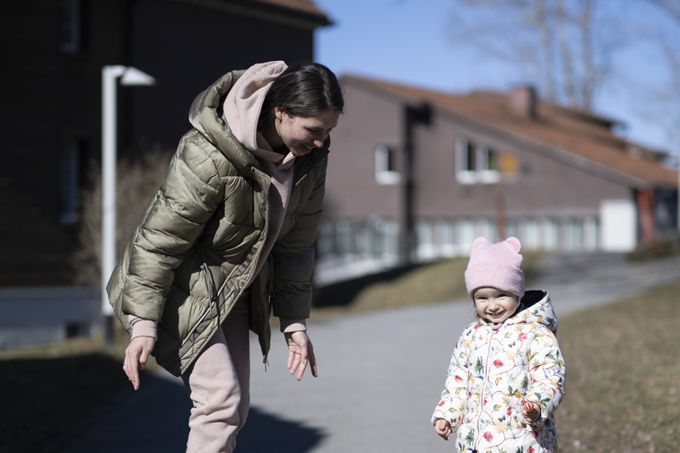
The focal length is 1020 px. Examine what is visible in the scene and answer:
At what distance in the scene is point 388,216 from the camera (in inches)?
1503

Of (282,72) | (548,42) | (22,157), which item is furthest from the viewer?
(548,42)

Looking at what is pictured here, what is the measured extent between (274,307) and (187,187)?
818 mm

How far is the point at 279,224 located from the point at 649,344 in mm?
7513

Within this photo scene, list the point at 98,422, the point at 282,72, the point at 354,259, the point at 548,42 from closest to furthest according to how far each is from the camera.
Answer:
the point at 282,72
the point at 98,422
the point at 354,259
the point at 548,42

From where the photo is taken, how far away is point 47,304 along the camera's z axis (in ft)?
57.4

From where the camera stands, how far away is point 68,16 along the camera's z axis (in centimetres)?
1869

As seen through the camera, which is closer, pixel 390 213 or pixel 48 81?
pixel 48 81

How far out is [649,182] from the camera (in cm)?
3497

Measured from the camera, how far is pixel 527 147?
3685 cm

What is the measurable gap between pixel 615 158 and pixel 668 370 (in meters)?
30.6

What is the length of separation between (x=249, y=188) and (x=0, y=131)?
47.2 ft

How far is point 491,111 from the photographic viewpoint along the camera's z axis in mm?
41942

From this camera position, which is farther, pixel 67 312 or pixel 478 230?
pixel 478 230

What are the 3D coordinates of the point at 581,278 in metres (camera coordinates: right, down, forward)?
(5.62, 1.21, 23.53)

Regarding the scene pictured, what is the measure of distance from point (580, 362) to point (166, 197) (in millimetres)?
7080

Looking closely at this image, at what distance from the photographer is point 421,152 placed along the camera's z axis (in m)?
38.8

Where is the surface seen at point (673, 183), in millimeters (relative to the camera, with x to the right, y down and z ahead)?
(12420, -1611, 37751)

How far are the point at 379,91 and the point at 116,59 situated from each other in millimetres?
20195

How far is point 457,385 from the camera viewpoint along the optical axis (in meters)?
4.19

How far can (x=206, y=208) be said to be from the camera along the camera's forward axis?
3912mm

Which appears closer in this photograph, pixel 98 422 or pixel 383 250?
pixel 98 422

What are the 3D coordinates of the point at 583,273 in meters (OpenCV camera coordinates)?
(5.96, 1.14, 24.75)
